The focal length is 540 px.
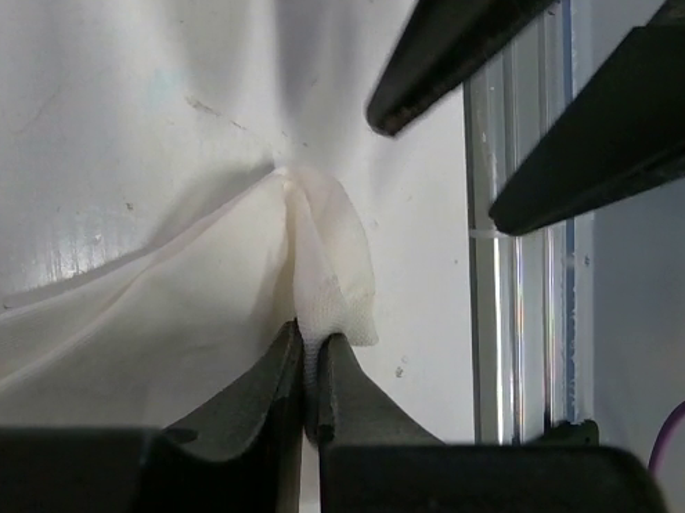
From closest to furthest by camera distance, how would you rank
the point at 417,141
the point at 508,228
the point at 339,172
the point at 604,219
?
the point at 508,228
the point at 339,172
the point at 417,141
the point at 604,219

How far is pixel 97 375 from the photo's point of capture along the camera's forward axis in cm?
12.1

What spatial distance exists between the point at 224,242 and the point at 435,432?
12.1 cm

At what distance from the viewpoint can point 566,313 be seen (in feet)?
0.903

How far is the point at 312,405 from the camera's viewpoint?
89 millimetres

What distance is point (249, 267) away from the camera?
149mm

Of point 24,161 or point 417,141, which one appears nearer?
point 24,161

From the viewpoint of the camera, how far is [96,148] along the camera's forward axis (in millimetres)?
125

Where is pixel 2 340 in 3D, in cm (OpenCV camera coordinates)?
(-7.1, 1.8, 11.1)

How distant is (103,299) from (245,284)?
0.038 metres

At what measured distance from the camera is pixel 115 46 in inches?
5.00

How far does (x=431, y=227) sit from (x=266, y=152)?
77mm

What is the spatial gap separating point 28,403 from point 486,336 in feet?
0.584

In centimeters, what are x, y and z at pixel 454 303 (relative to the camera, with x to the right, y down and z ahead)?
(4.5, 1.9, 21.8)

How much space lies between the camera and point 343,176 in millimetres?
176

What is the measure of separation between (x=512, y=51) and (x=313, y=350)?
0.179 metres

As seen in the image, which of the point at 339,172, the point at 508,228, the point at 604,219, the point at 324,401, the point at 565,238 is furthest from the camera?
the point at 604,219

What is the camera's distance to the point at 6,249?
113mm

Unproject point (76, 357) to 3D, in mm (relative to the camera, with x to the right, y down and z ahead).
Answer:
(-59, 22, 118)

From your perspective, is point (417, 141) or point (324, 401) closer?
point (324, 401)

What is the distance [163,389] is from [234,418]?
5.8 centimetres

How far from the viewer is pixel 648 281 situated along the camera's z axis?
1.152ft

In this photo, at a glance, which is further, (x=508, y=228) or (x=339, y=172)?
(x=339, y=172)
